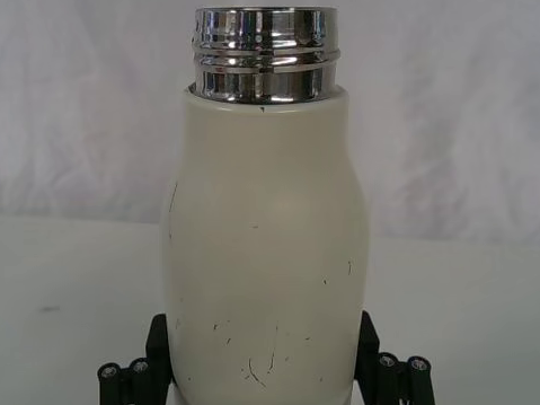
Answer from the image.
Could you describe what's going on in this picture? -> A cream-colored bottle with a shiny metal neck stands upright between two black gripper fingers. Behind it are a pale surface and a whitish, wrinkled backdrop.
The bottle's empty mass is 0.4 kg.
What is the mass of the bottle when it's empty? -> 0.4 kg
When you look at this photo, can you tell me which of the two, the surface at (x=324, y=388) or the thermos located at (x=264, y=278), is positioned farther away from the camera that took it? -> The surface at (x=324, y=388) is farther.
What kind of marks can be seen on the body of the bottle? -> It has small dark scratches and specks scattered over its surface.
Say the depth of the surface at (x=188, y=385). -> 146 mm, roughly.
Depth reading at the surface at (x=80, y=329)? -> Around 332 mm.
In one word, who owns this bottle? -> Unknown
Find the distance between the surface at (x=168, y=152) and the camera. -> 522 mm.
